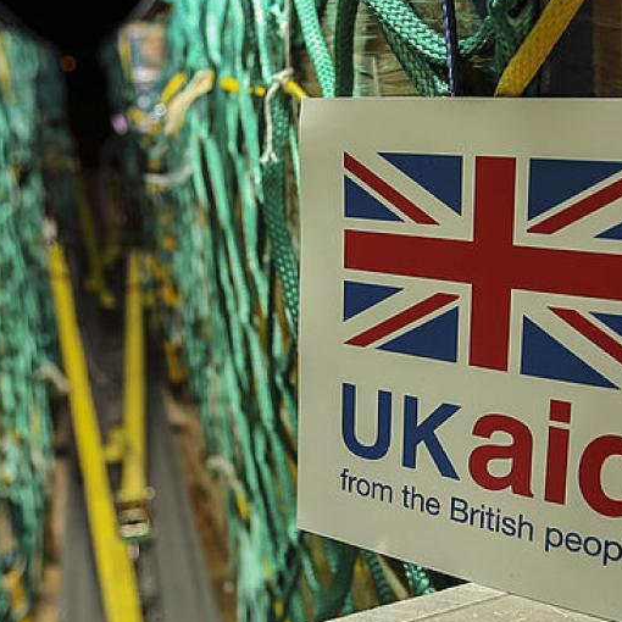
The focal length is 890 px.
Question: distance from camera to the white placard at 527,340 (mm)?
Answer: about 486 mm

